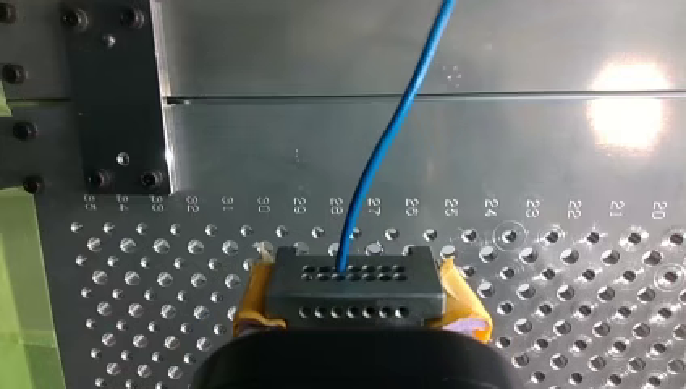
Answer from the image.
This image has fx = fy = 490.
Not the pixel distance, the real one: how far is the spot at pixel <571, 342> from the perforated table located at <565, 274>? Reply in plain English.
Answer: Somewhere around 3.9 centimetres.
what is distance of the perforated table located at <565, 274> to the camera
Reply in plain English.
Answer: Looks like 25.3 centimetres.
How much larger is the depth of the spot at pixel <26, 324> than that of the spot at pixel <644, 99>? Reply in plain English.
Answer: The gap is 7.1 centimetres.
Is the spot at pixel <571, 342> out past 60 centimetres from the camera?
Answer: Nope
